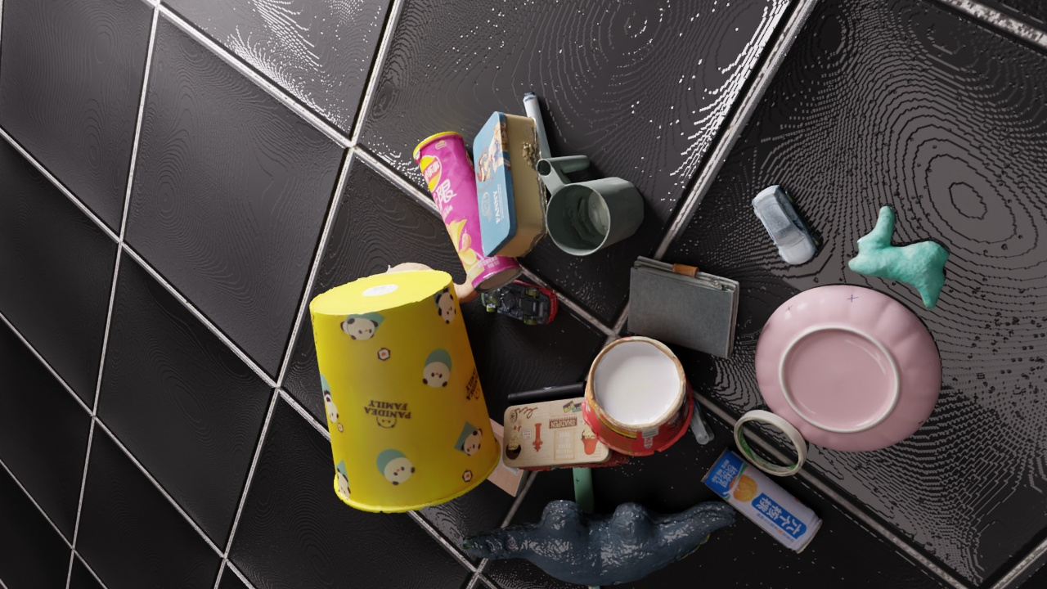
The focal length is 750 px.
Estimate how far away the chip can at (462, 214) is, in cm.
99.0
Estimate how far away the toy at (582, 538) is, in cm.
98.5
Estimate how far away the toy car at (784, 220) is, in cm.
81.5
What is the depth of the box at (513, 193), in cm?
92.7
